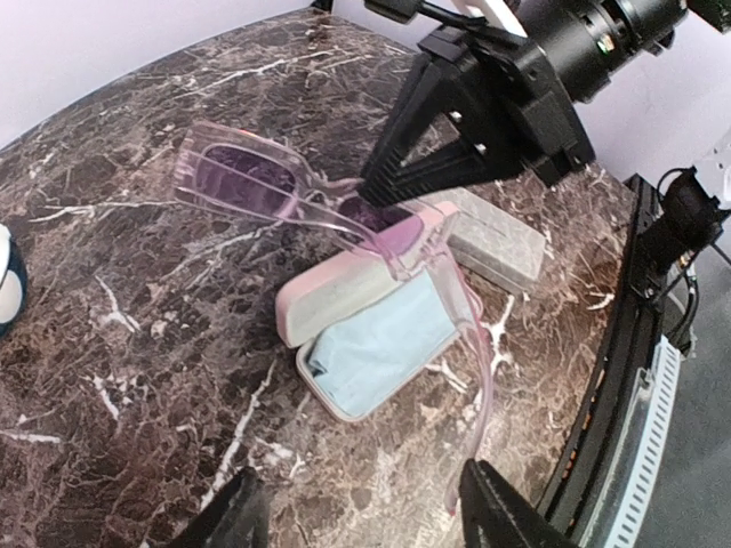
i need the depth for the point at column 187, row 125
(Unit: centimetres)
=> 41.4 centimetres
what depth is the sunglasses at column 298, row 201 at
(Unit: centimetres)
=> 19.1 centimetres
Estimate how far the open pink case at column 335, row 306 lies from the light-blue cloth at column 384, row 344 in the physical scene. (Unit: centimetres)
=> 6.1 centimetres
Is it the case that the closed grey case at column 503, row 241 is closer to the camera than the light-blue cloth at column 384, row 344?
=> no
